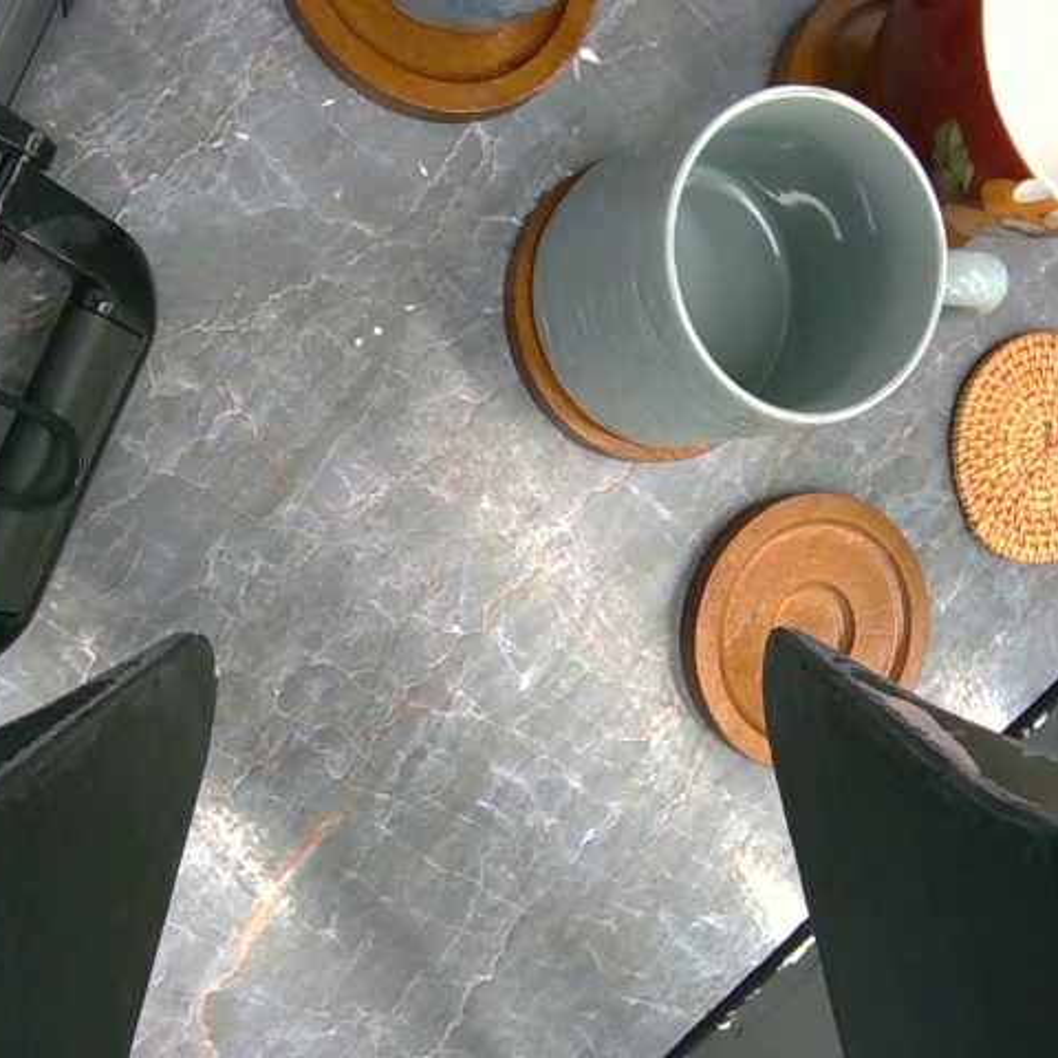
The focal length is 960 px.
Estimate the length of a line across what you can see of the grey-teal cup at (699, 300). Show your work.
Physical span ~ 12.2 cm
Endpoints: (551, 365), (934, 198)
Apparent span = sqrt((934 - 551)**2 + (365 - 198)**2) = 418 px
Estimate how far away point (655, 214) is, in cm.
24.7
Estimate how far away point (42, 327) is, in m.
0.281
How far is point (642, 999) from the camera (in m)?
0.368
